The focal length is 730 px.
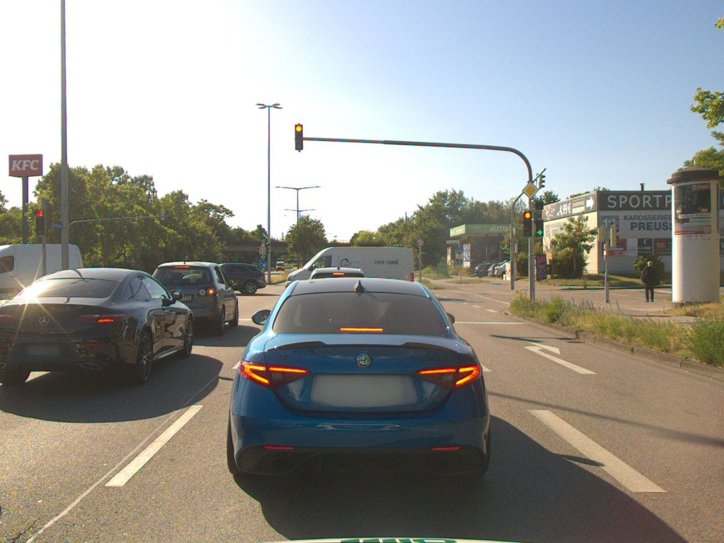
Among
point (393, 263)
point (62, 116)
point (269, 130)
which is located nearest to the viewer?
point (62, 116)

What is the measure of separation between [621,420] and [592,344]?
8.08 meters

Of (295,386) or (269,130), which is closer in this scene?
(295,386)

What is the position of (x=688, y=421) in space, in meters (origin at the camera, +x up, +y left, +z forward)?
(-1.47, -3.35, 7.52)

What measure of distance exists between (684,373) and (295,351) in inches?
340

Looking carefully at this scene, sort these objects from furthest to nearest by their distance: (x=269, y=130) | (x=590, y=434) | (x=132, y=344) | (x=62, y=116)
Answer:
(x=269, y=130), (x=62, y=116), (x=132, y=344), (x=590, y=434)

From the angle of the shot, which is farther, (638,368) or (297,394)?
(638,368)

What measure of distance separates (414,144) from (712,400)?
1693cm

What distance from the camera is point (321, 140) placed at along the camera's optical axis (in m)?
24.6

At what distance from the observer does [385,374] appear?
4.59 m

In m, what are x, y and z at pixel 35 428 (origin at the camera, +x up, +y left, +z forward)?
(-1.41, 3.08, 6.91)

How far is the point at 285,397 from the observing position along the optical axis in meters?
4.59

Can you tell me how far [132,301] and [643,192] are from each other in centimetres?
5249

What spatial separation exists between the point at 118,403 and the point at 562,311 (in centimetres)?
1552

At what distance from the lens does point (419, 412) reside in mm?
4593

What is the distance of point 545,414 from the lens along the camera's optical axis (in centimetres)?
775

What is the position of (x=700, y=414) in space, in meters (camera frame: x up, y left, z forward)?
(-1.48, -3.67, 7.95)

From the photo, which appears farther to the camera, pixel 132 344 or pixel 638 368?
pixel 638 368

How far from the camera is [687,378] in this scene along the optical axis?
10754 mm

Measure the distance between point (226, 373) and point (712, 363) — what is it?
24.2ft

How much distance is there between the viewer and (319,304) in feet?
17.3

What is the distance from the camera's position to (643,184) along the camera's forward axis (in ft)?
182

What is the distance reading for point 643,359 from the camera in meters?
13.0
